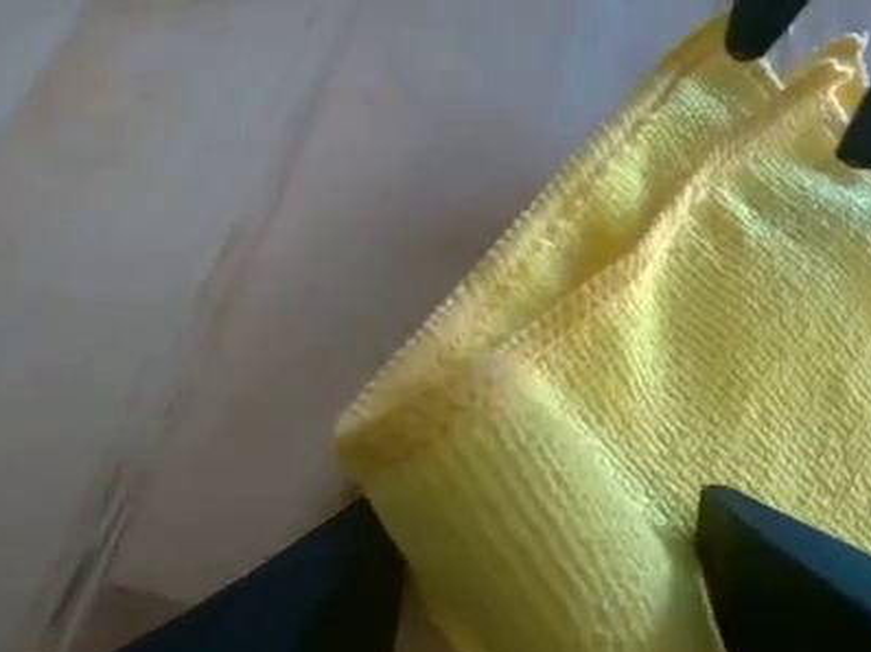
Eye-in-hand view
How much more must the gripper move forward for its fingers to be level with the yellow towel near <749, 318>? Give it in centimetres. 3.4
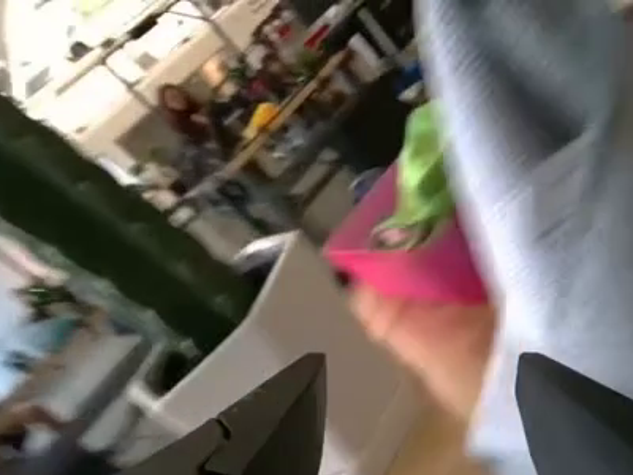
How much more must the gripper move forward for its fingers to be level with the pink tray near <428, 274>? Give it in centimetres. 27.3
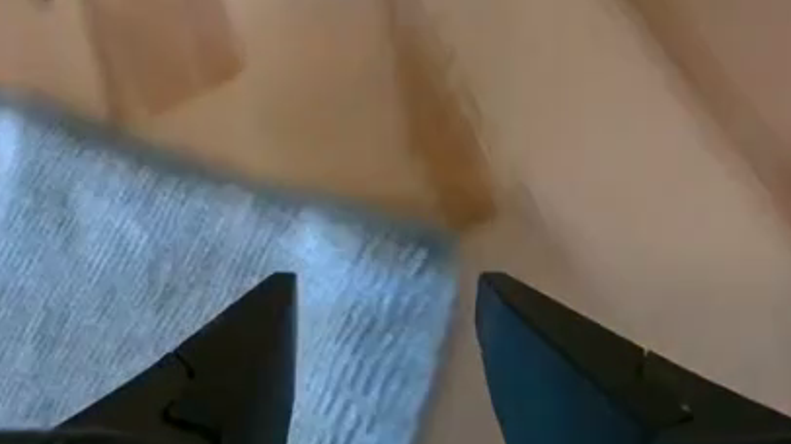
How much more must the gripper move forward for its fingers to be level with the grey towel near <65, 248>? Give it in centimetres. 4.7
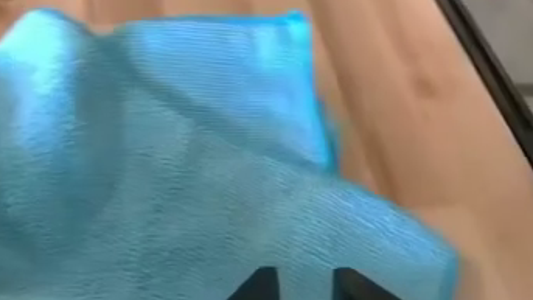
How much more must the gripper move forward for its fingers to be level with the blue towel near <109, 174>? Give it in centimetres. 8.5
